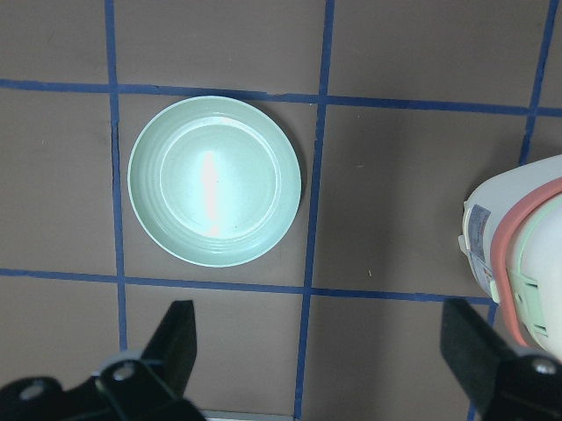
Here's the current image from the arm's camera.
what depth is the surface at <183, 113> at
around 471 millimeters
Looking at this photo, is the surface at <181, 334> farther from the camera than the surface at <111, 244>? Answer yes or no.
no
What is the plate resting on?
A tiled surface with blue lines
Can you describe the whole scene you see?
I'm looking down at a greyish-brown surface divided into squares by blue lines, with a pale green plate lying on it. At the right edge is part of a rounded white object with a reddish-pink band and some pale green parts. My two dark gripper fingers show at the bottom of the view.
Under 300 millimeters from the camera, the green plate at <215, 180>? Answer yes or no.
no
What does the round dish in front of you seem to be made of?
It looks like smooth, shiny plastic or glazed ceramic.
